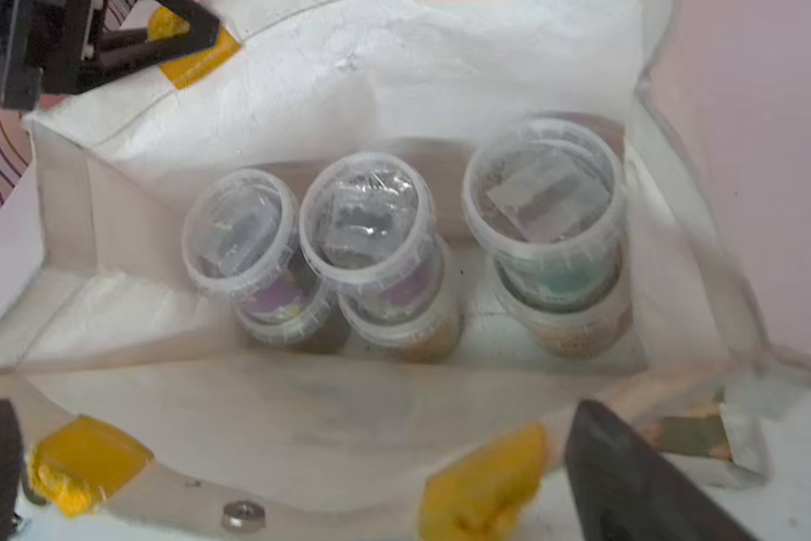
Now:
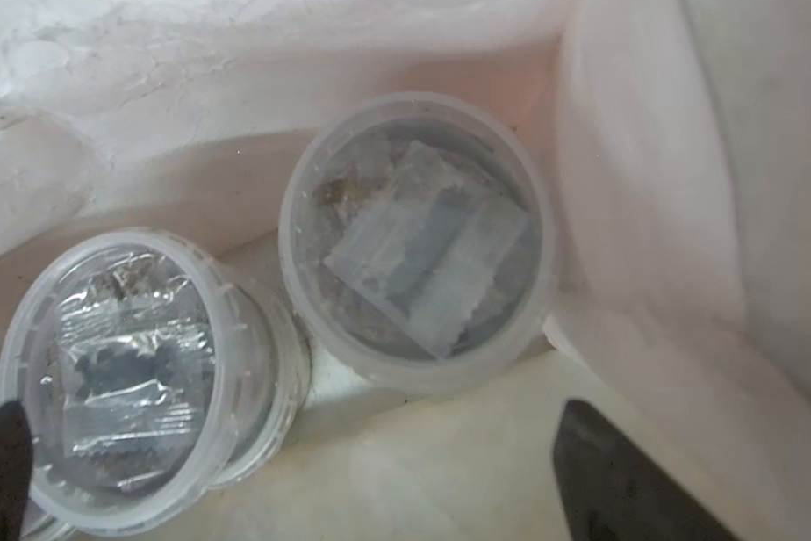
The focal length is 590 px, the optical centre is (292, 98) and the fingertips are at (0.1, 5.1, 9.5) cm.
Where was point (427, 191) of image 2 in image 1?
[552, 172]
